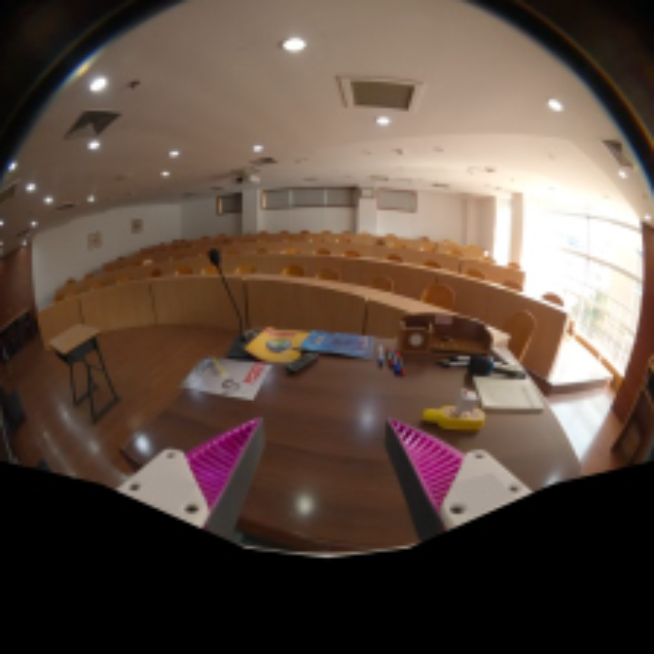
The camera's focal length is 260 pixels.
Question: Depth to the dark brown wooden table at (x=322, y=410), please.
Answer: 2.2 ft from the camera.

Question: Depth to point (x=284, y=132), please.
Answer: 6.7 ft from the camera.

Question: Depth to point (x=278, y=124), please.
Answer: 5.8 ft from the camera.

Question: Depth to point (x=512, y=258), please.
Answer: 15.4 ft from the camera.

Question: Depth to point (x=369, y=454), please.
Answer: 1.7 ft from the camera.

Question: Depth to point (x=489, y=199), please.
Answer: 17.0 ft from the camera.

